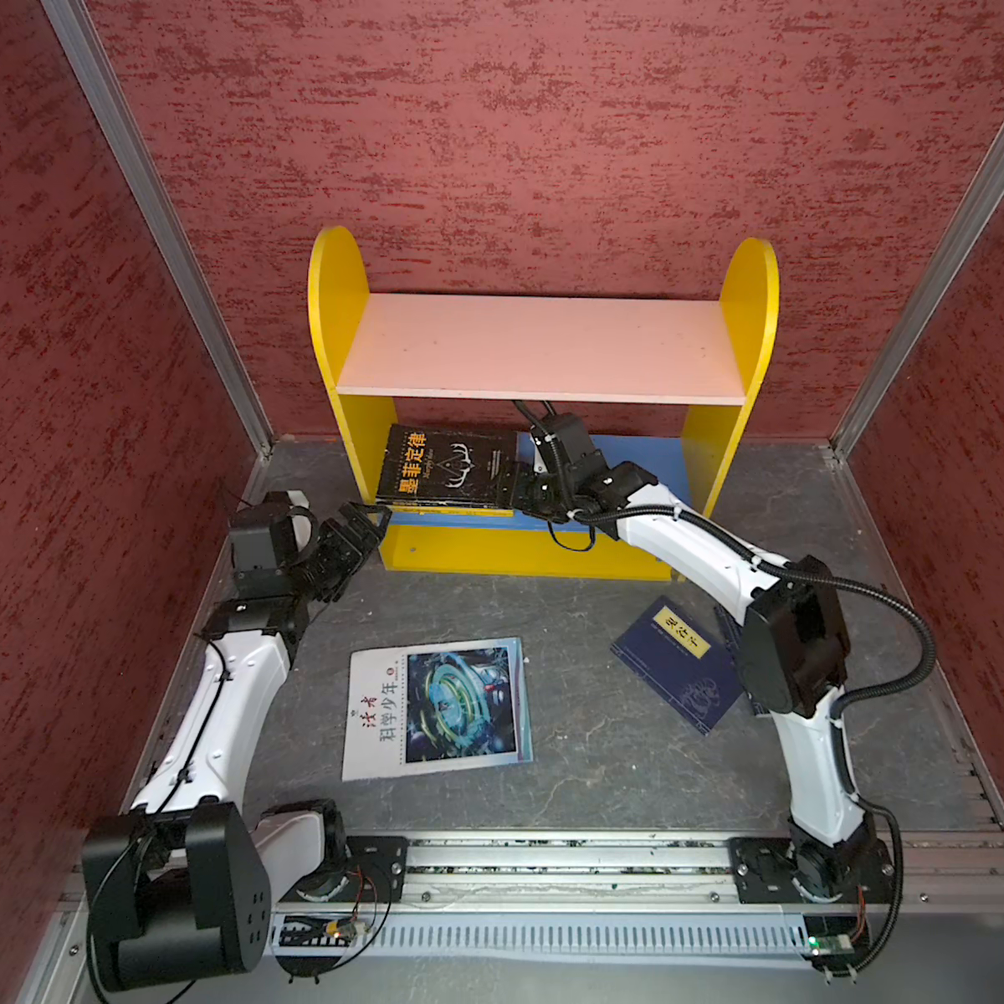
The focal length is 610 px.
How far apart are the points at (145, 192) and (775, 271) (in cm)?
87.3
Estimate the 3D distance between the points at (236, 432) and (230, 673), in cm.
80.4
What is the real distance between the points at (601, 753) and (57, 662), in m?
0.696
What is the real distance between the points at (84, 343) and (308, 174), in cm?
38.2
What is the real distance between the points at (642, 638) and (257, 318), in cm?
86.2
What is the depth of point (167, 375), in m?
0.952
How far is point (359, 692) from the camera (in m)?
0.902
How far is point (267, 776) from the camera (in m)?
0.820
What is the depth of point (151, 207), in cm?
89.1
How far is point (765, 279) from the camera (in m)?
0.666
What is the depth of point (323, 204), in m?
0.910
